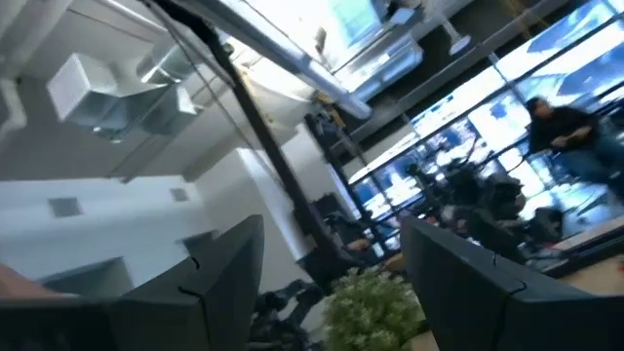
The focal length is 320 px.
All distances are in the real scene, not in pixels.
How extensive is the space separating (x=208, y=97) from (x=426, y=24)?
8.919ft

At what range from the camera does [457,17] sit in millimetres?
4102

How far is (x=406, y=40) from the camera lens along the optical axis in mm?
3702

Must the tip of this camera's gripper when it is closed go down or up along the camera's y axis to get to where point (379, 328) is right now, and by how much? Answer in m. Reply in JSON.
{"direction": "down", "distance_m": 0.226}

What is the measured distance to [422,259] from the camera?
0.091m

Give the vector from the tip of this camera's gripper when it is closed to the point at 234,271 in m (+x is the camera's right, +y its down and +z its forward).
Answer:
(-0.028, 0.004, -0.037)

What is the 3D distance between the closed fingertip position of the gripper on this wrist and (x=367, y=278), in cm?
49.8

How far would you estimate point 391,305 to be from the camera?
521 millimetres

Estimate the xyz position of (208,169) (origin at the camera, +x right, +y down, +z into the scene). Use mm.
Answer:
(-1521, -70, 4724)

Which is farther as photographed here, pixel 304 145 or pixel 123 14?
pixel 304 145

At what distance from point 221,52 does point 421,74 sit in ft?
12.347

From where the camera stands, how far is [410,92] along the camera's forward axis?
14.170 ft

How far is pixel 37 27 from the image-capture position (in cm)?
189.2

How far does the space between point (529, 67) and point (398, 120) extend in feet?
5.432

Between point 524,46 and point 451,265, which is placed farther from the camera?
point 524,46

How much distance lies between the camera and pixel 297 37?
3.165 metres

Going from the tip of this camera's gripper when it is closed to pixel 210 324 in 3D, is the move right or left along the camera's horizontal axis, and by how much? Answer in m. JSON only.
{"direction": "left", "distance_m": 0.030}

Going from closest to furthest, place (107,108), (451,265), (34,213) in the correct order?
(451,265), (107,108), (34,213)

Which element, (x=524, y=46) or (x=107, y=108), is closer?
(x=107, y=108)

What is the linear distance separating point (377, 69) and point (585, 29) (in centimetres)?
237.7

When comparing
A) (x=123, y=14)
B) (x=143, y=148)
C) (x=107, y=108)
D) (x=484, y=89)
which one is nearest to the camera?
(x=123, y=14)

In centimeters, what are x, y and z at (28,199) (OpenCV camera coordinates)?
(-268.3, 24.4, 299.8)

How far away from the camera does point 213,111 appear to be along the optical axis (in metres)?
3.740

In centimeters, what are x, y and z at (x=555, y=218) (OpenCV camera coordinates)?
(40.4, 7.4, 52.0)

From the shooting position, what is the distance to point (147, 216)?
3915mm

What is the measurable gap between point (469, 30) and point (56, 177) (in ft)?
16.678

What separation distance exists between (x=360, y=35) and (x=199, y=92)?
1.819 m
